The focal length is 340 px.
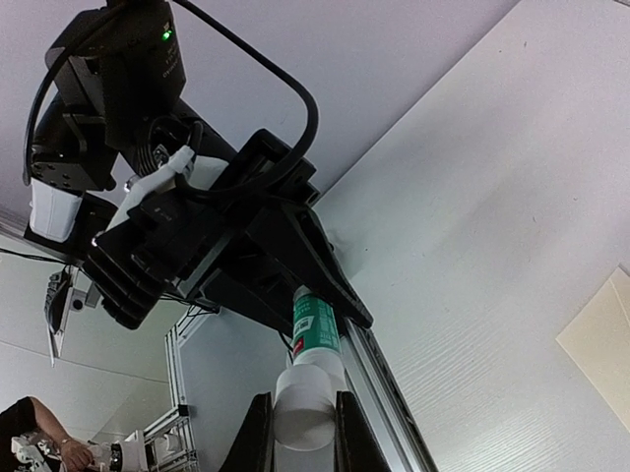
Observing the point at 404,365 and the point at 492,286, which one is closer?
the point at 492,286

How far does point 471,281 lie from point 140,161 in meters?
0.390

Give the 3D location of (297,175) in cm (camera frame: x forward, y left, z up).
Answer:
(18.0, 0.5, 3.3)

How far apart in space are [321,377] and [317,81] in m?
0.504

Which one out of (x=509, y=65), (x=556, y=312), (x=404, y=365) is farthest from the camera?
(x=509, y=65)

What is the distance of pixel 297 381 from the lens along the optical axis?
0.314 ft

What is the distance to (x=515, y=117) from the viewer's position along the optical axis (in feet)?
1.373

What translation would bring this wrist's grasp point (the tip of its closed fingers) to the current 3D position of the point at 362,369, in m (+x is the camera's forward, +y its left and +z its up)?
(0.357, -0.078, -0.135)

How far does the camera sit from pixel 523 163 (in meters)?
0.392

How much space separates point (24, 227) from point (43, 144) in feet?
1.564

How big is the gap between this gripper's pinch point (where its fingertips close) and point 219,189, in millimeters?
103

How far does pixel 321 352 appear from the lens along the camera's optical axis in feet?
0.386

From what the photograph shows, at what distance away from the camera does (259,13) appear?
408 millimetres

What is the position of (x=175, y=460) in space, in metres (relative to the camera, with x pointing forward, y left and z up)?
(0.656, 0.321, -0.544)

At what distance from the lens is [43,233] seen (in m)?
0.316

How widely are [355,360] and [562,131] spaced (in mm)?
441

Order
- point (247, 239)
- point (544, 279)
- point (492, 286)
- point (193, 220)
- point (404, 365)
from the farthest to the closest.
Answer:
point (404, 365) > point (492, 286) > point (544, 279) > point (247, 239) > point (193, 220)

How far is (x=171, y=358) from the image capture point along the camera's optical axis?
862mm

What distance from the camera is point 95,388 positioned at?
1.541 meters

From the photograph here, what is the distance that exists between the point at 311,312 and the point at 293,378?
5.2 cm

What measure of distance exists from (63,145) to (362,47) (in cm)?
46.7

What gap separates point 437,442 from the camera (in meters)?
0.344

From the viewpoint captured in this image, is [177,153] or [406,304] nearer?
[177,153]

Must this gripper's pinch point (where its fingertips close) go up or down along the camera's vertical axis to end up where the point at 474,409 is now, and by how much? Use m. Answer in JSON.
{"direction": "down", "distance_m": 0.152}

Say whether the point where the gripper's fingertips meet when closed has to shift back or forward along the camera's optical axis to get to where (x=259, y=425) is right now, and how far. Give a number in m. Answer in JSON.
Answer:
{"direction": "back", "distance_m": 0.019}

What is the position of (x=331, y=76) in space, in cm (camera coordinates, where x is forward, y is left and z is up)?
(50.8, -3.8, 26.1)

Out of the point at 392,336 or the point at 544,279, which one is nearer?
the point at 544,279
